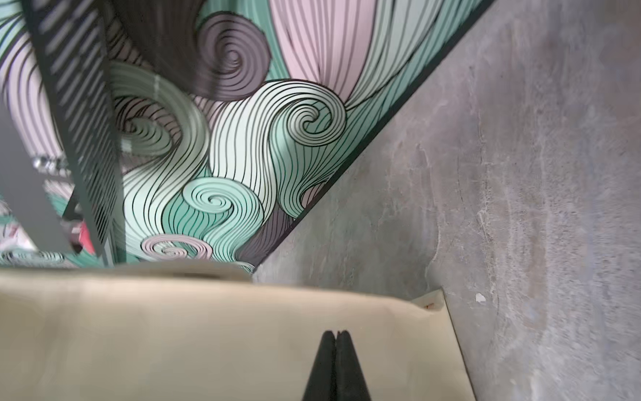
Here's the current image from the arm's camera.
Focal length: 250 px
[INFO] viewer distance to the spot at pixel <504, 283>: 20 cm
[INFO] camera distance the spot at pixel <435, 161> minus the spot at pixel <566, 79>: 10 cm
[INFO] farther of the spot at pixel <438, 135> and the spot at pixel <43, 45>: the spot at pixel <438, 135>
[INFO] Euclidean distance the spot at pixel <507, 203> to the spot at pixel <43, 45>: 39 cm
